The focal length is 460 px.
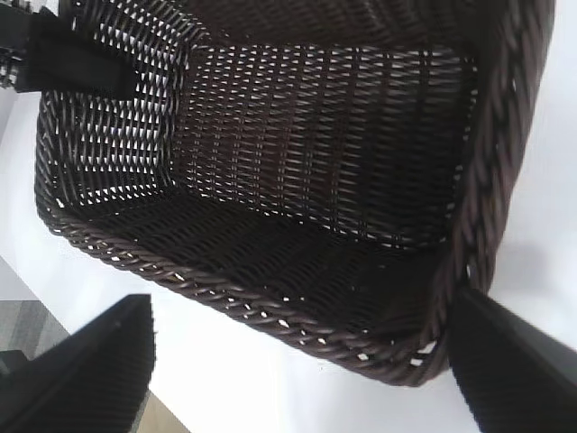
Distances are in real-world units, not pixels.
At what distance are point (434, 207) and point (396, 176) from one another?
32 millimetres

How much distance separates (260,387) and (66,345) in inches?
10.20

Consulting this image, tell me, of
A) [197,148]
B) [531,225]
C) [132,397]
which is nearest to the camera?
[132,397]

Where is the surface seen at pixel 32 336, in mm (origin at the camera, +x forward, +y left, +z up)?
(1948, 1080, -541)

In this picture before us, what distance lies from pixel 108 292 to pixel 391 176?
1.034 ft

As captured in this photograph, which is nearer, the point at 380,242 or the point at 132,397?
the point at 132,397

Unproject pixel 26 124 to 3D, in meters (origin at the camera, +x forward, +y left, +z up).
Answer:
(0.640, 0.364, 0.112)

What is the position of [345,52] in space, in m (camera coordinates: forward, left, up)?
(0.323, -0.038, 0.107)

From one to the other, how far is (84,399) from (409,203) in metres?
0.23

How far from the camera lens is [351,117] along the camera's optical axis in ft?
1.04

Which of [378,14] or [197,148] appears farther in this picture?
[197,148]

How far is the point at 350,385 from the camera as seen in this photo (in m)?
0.29

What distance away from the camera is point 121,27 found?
13.89 inches

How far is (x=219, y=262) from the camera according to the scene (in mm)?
248

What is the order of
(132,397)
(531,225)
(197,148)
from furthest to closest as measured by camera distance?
(197,148) > (531,225) > (132,397)

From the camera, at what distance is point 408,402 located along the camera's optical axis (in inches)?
10.46

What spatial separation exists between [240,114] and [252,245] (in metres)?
0.14

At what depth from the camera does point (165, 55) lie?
38.5 cm

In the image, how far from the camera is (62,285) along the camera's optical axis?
0.52 metres

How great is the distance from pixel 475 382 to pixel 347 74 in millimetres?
254

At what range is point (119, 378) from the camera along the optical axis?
0.10 m

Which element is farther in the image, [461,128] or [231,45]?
[231,45]

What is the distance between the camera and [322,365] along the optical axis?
30.5 centimetres
